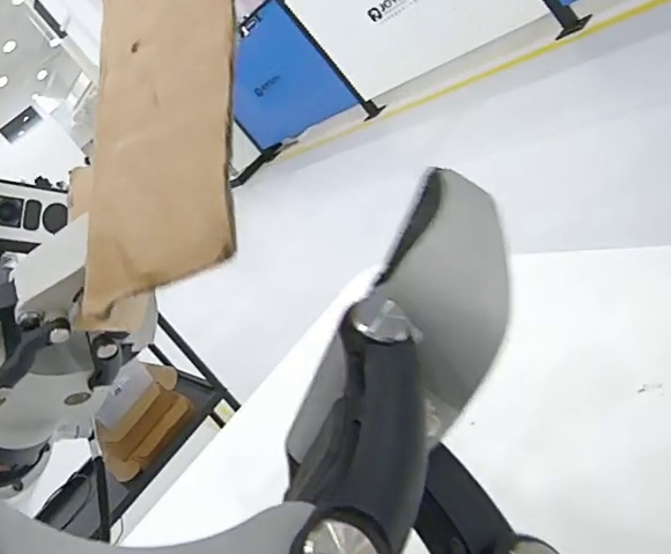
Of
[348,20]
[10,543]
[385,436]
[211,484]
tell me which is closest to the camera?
[10,543]

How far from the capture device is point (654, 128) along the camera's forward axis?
1917 millimetres

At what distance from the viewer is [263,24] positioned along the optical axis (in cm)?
401.9

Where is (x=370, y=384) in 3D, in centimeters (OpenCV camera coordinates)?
(0.4, 1.6, 9.1)

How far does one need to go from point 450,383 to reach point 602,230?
1.755 m

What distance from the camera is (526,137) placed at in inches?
93.98

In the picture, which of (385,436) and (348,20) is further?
(348,20)

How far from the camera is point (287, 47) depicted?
13.353 feet

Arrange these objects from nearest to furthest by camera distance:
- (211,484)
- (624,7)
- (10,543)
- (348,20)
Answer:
(10,543)
(211,484)
(624,7)
(348,20)

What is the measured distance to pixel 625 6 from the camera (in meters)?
2.647

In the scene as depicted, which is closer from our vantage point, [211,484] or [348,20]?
[211,484]

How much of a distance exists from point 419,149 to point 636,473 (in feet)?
8.973

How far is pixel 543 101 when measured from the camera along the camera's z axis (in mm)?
2532

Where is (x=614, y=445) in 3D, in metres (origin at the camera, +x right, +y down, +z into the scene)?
(0.160, 0.099, 0.399)

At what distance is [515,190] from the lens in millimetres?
2159

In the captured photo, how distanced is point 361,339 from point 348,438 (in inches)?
0.69

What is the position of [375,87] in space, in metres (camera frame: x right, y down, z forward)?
(0.260, -1.282, 3.899)

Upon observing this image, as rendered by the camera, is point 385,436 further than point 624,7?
No

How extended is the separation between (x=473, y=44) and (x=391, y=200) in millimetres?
1225

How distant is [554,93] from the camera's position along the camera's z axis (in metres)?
2.521

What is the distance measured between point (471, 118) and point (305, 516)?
9.794ft

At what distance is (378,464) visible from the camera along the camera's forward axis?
81mm

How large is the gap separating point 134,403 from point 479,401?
114.2cm
